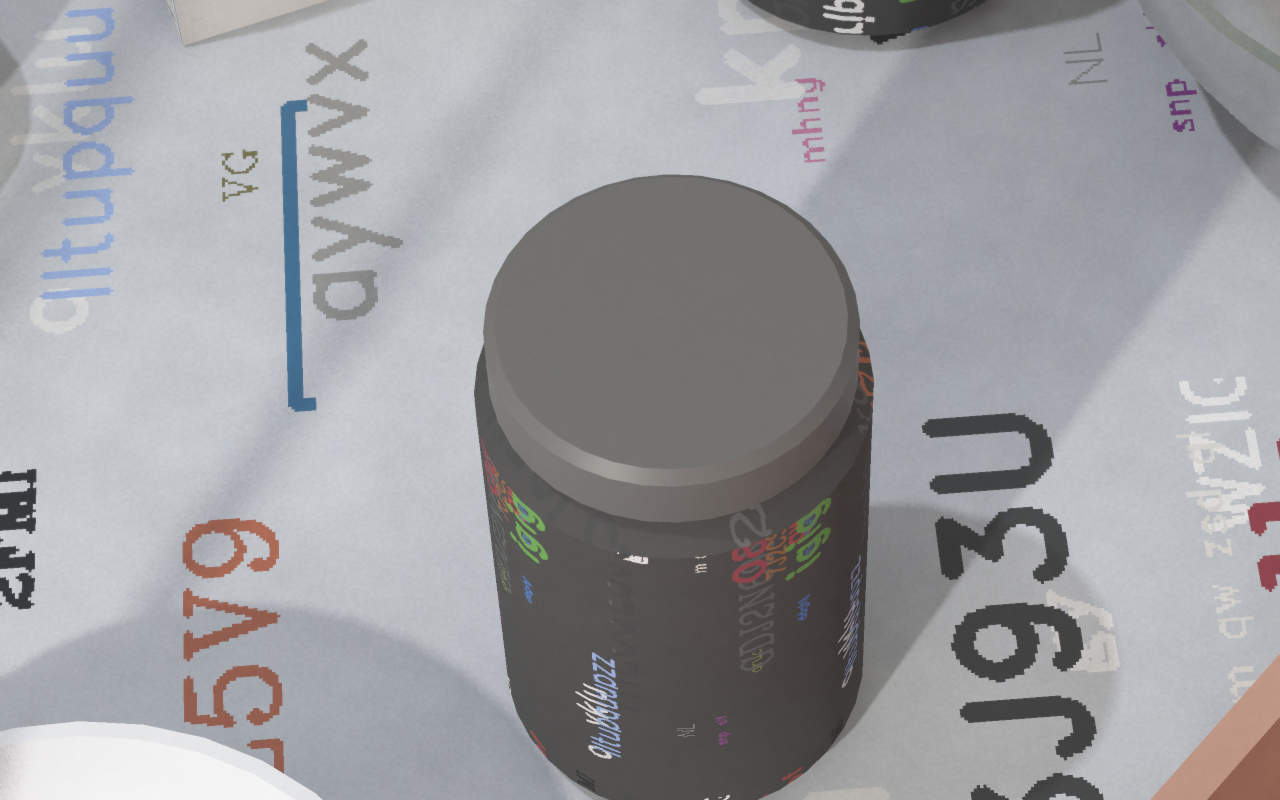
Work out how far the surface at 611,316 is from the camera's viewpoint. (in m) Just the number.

0.623

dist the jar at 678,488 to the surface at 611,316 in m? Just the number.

0.033

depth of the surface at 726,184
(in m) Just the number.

0.637

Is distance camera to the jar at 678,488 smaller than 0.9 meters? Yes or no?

Yes

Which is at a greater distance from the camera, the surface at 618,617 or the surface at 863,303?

surface at 863,303

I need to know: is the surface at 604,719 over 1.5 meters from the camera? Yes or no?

No

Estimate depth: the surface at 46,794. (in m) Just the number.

0.689

